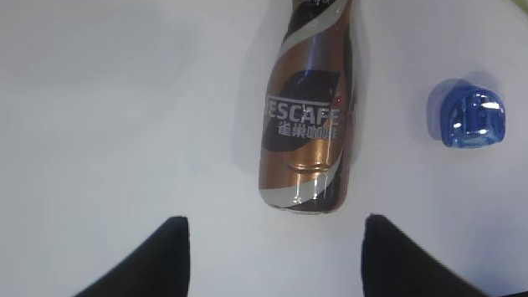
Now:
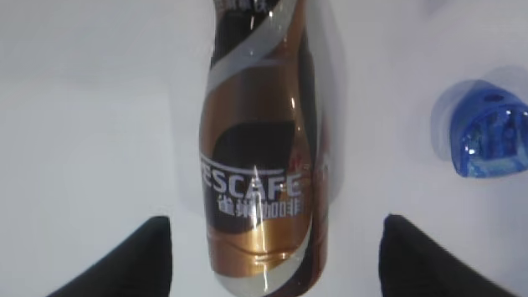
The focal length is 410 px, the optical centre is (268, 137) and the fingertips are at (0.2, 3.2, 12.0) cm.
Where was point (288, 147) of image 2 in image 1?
[334, 89]
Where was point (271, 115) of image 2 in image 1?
[325, 66]
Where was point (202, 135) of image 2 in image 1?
[272, 85]
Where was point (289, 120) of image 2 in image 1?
[336, 72]
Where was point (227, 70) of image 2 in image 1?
[297, 39]
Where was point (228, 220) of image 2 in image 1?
[282, 142]
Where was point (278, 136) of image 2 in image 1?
[328, 81]
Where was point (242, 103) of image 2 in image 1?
[306, 58]
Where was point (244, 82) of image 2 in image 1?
[309, 45]
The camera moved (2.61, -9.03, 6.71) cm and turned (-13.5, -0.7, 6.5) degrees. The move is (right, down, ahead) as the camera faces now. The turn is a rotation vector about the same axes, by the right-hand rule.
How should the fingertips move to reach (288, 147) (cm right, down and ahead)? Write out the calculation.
Match in image 1: (334, 89)
Lens distortion: small
Without the rotation = (334, 89) rotated by (13.5, 0.7, -6.5) degrees = (331, -22)
Disparity in y = -22 - 147 = -169 px
Pixels from centre = -22 - 137 = -159 px
Depth = (focal length × move down - pixels from centre × move ahead) / disparity = (410 × (-9.03) - (-159) × 6.71) / (-169) = (-3702.3 - (-1066.89)) / (-169) = -2635.41 / (-169) = 15.6 cm
Right of the camera = (x - centre x) × depth / focal length = (288 - 268) × 15.6 / 410 = 0.8 cm
Down from the camera = (y - centre y) × depth / focal length = (147 - 137) × 15.6 / 410 = 0.4 cm
Offset = (right, down, depth) - fingertips = (0.8, 0.4, 15.6) - (0.2, 3.2, 12.0) = (0.6, -2.8, 3.6) cm
Is that point where the fingertips would close? no
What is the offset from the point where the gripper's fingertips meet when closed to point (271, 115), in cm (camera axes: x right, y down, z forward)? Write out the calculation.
Match in image 1: (325, 66)
Lens distortion: small
Without the rotation = (325, 66) rotated by (13.5, 0.7, -6.5) degrees = (320, -47)
Disparity in y = -47 - 115 = -162 px
Pixels from centre = -47 - 137 = -184 px
Depth = (focal length × move down - pixels from centre × move ahead) / disparity = (410 × (-9.03) - (-184) × 6.71) / (-162) = (-3702.3 - (-1234.64)) / (-162) = -2467.66 / (-162) = 15.2 cm
Right of the camera = (x - centre x) × depth / focal length = (271 - 268) × 15.2 / 410 = 0.1 cm
Down from the camera = (y - centre y) × depth / focal length = (115 - 137) × 15.2 / 410 = -0.8 cm
Offset = (right, down, depth) - fingertips = (0.1, -0.8, 15.2) - (0.2, 3.2, 12.0) = (-0.1, -4.0, 3.2) cm
Is that point where the fingertips would close? no
